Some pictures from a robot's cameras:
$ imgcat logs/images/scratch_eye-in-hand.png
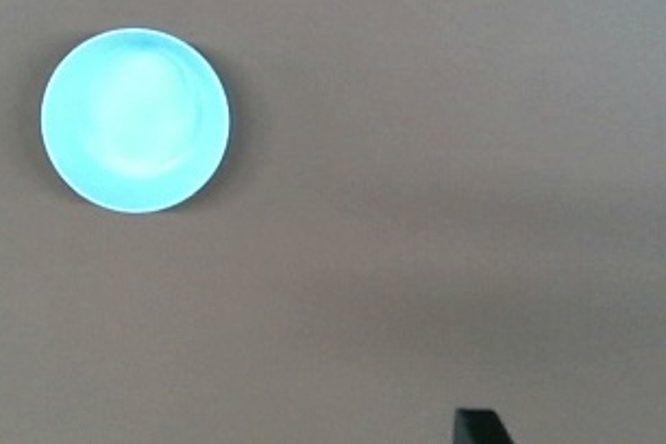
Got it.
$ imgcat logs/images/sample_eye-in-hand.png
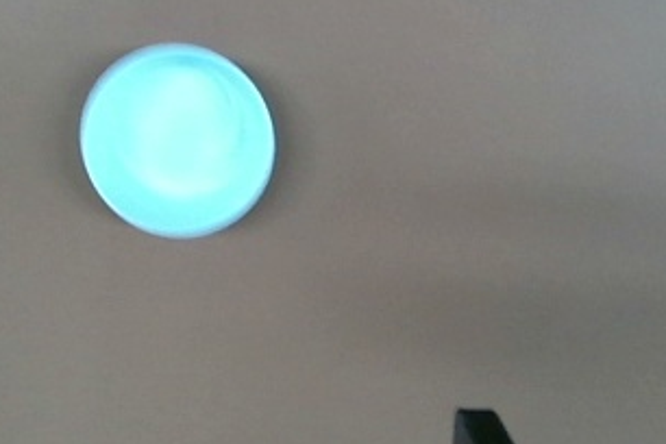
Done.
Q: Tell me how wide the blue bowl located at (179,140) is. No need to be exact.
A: Approximately 125 mm.
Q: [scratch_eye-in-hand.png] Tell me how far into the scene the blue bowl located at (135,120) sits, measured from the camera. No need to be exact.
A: Approximately 571 mm.
